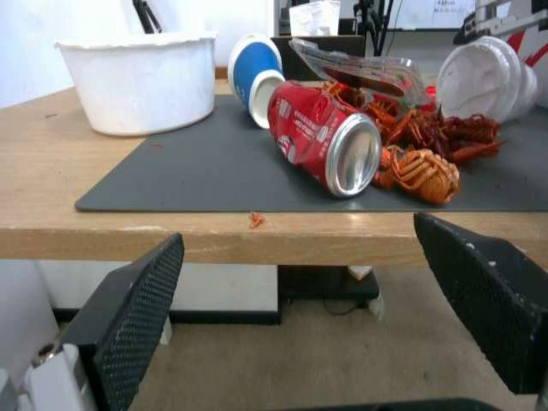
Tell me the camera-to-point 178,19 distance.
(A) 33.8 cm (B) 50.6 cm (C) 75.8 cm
(C)

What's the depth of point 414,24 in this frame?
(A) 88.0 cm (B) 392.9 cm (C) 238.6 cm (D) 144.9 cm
(C)

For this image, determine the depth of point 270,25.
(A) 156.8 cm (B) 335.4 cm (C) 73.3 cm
(C)

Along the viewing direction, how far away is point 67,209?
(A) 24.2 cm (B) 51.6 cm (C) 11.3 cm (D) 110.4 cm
(A)

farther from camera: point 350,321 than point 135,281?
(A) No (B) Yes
(B)

